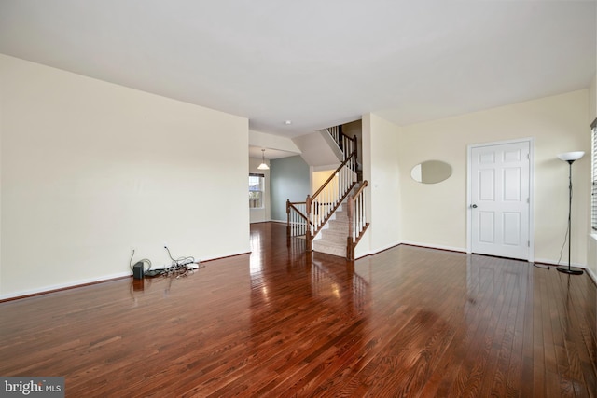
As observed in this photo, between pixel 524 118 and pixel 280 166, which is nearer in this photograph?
pixel 524 118

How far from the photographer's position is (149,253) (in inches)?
157

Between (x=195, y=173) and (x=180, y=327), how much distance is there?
2846 mm

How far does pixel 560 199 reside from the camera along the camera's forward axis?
414 centimetres

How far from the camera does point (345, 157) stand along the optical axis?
7203 millimetres

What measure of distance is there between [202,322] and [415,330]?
201cm

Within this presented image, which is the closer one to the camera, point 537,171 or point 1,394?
point 1,394

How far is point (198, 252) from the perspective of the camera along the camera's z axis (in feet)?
14.9

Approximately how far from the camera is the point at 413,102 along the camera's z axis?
14.3 feet

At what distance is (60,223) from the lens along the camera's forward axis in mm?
3223

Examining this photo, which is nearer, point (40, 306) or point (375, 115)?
point (40, 306)

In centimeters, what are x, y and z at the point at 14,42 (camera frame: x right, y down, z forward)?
(-304, -168, 265)

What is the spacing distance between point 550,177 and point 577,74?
65.2 inches

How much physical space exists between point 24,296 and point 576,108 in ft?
27.2

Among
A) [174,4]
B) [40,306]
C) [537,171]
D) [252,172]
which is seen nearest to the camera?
[174,4]

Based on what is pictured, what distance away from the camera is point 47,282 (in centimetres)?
315

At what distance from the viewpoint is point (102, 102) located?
3535mm

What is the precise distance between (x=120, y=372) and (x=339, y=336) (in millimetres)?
1663

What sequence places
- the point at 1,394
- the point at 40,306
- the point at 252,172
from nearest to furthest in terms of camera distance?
1. the point at 1,394
2. the point at 40,306
3. the point at 252,172

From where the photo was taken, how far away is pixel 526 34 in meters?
2.52

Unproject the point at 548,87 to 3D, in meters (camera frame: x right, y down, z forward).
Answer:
(3.83, -1.72, 3.80)

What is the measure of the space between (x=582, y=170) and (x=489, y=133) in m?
1.44

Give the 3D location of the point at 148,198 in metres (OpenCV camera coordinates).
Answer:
(-2.41, -0.01, 3.98)
